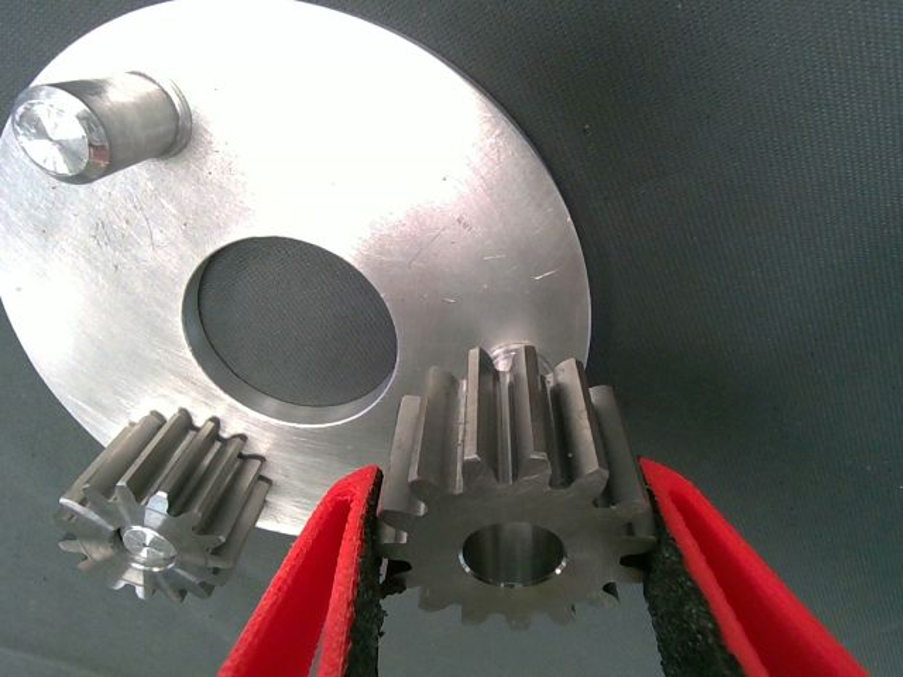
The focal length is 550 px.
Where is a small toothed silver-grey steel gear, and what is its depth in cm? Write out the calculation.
Position in the image: (161, 514)
Endpoints: (113, 587), (216, 420)
Span in the image = √((216 − 113)² + (587 − 420)²) = 196 px
Actual span ≈ 4.6 cm
Depth = focal length × actual span ÷ span in the image = 550 × 4.6 ÷ 196 = 12.9 cm
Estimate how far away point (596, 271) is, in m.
0.118
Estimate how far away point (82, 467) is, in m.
0.160
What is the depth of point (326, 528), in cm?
8.0
